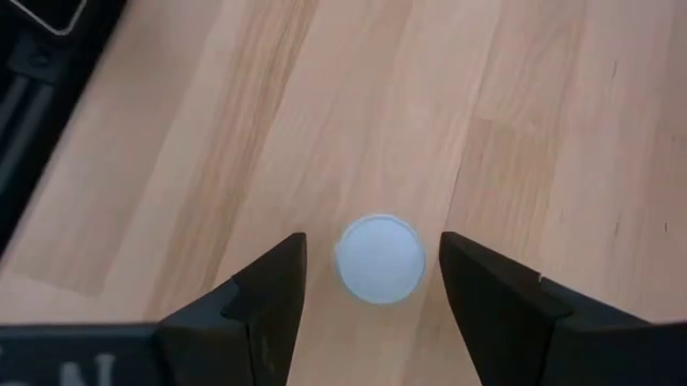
### What's the straight distance from pixel (x=345, y=238) over to pixel (x=103, y=253)?
1: 0.124 metres
2: 0.062 metres
1

### What's the straight distance from pixel (x=282, y=320) over to pixel (x=488, y=310)?
1: 0.047 metres
2: 0.096 metres
1

### What's the straight distance from pixel (x=498, y=35) over to pixel (x=582, y=71)?
1: 0.025 metres
2: 0.189 metres
3: 0.049 metres
4: 0.096 metres
3

### How far is pixel (x=103, y=253) from where the picture was taken?
1: 0.034 metres
2: 0.016 metres
3: 0.074 metres
4: 0.159 metres
4

### How far is pixel (x=582, y=71) from where the picture was taken?
1: 0.095 metres
2: 0.025 metres
3: 0.187 metres
4: 0.049 metres
3

